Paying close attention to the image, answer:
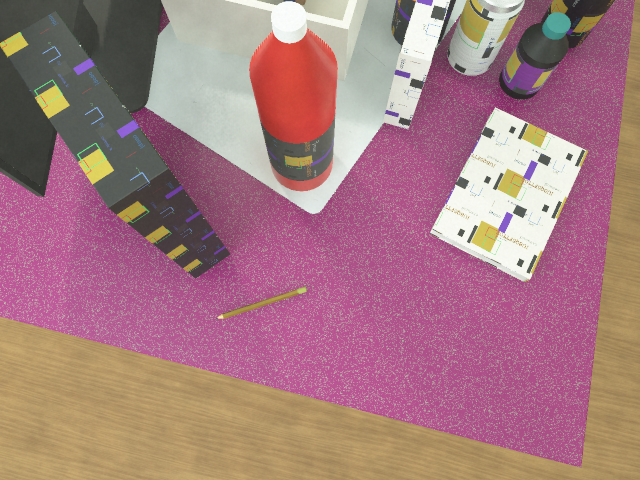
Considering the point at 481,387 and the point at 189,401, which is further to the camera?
the point at 189,401

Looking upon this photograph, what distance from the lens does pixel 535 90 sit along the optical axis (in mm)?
757

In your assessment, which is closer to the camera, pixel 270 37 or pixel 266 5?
pixel 270 37

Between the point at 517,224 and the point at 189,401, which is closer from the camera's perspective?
the point at 517,224

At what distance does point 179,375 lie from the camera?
1347 millimetres

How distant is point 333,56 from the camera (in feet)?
1.72

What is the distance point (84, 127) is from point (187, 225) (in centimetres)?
14.6

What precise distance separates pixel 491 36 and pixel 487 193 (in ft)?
0.67

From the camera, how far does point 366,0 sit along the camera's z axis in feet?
2.60

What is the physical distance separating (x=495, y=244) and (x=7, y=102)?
604 millimetres

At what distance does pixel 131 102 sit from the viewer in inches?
30.10

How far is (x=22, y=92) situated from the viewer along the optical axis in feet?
1.97

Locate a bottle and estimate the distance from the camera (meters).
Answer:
(535, 57), 0.688 meters

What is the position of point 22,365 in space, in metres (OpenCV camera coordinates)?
(-0.759, 0.320, 1.354)

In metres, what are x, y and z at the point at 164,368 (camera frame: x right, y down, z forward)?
(-0.396, 0.327, 1.351)

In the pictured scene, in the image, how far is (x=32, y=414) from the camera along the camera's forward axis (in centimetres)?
132.3

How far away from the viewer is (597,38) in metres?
0.80

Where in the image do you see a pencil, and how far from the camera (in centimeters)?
(262, 303), 69.5 centimeters

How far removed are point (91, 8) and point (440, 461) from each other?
3.941 feet
